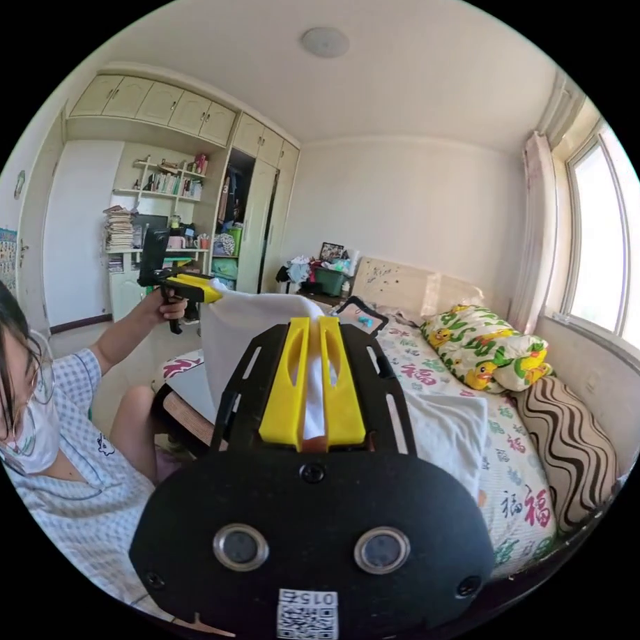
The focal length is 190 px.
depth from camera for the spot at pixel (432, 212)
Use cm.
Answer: 237.3
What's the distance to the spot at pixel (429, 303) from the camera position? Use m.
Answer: 2.515
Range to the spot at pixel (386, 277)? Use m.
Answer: 2.759
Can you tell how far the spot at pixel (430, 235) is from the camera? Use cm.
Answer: 246.3
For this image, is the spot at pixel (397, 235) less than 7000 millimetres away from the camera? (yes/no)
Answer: Yes
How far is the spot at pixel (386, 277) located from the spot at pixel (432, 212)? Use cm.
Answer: 123.8
